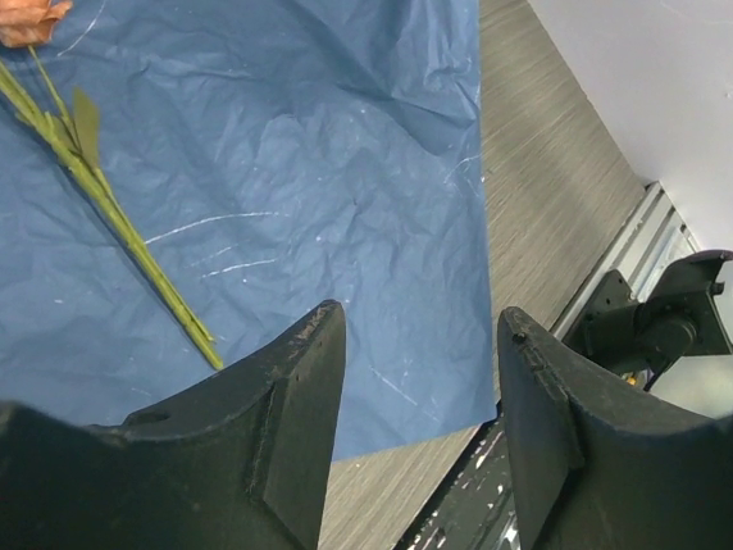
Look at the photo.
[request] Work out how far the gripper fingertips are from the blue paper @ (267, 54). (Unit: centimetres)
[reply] 32.7 cm
